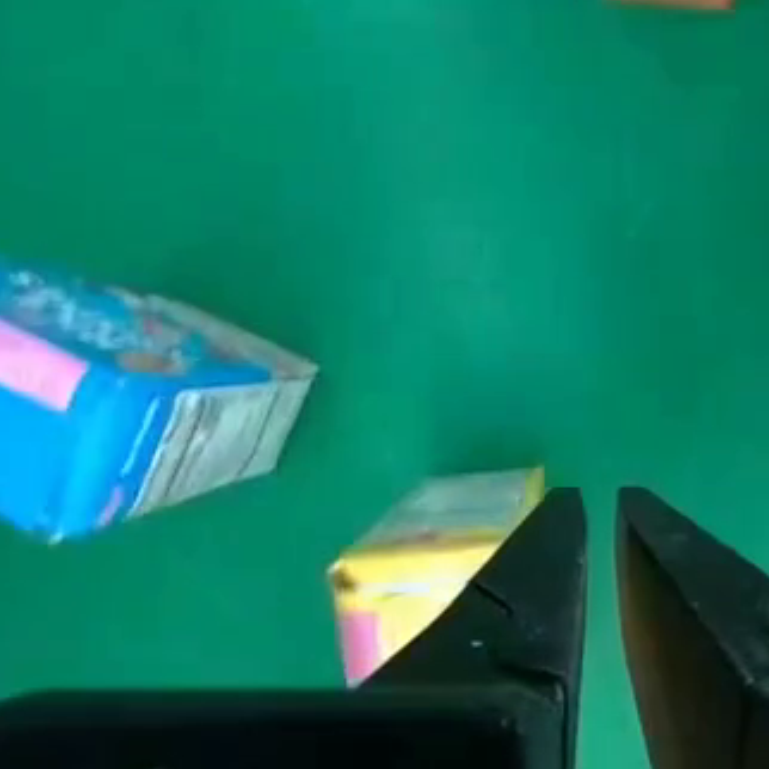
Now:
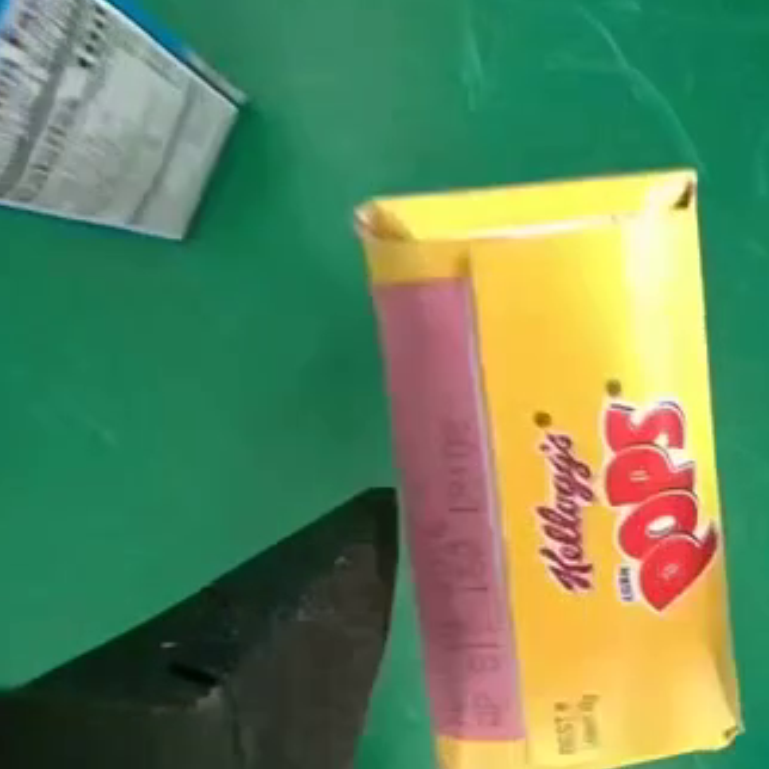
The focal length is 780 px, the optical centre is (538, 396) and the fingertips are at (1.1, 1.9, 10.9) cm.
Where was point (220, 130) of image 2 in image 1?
[299, 397]
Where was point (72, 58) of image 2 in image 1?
[198, 429]
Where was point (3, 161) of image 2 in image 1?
[162, 489]
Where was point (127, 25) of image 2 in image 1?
[232, 390]
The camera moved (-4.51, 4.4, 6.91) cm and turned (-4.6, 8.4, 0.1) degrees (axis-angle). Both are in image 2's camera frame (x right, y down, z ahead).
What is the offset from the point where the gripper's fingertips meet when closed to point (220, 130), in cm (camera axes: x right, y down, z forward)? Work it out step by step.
In image 1: (299, 397)
Lens distortion: small
With the camera's turn undone = (299, 397) rotated by (4.6, -8.4, -0.1) degrees = (166, 333)
Shift in y = 333 − 130 = 203 px
Pixels from centre = 333 − 396 = -63 px
Depth = (focal length × move down − pixels from centre × move ahead) ÷ shift = (780 × 4.4 − (-63) × 6.91) ÷ 203 = (3432 − (-435.33)) ÷ 203 = 3867.33 ÷ 203 = 19.1 cm
Right of the camera = (x − centre x) × depth ÷ focal length = (220 − 538) × 19.1 ÷ 780 = -7.8 cm
Down from the camera = (y − centre y) × depth ÷ focal length = (130 − 396) × 19.1 ÷ 780 = -6.5 cm
From the fingertips = (right, down, depth) − fingertips = (-7.8, -6.5, 19.1) − (1.1, 1.9, 10.9) = (-8.9, -8.4, 8.2) cm
Between the fingers? no
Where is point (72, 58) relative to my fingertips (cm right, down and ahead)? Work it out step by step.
In image 1: (198, 429)
Lens distortion: small
With the camera's turn undone = (198, 429) rotated by (4.6, -8.4, -0.1) degrees = (52, 367)
Shift in y = 367 − 58 = 309 px
Pixels from centre = 367 − 396 = -29 px
Depth = (focal length × move down − pixels from centre × move ahead) ÷ shift = (780 × 4.4 − (-29) × 6.91) ÷ 309 = (3432 − (-200.39)) ÷ 309 = 3632.39 ÷ 309 = 11.8 cm
Right of the camera = (x − centre x) × depth ÷ focal length = (72 − 538) × 11.8 ÷ 780 = -7.0 cm
Down from the camera = (y − centre y) × depth ÷ focal length = (58 − 396) × 11.8 ÷ 780 = -5.1 cm
From the fingertips = (right, down, depth) − fingertips = (-7.0, -5.1, 11.8) − (1.1, 1.9, 10.9) = (-8.1, -7.0, 0.9) cm
Between the fingers? no
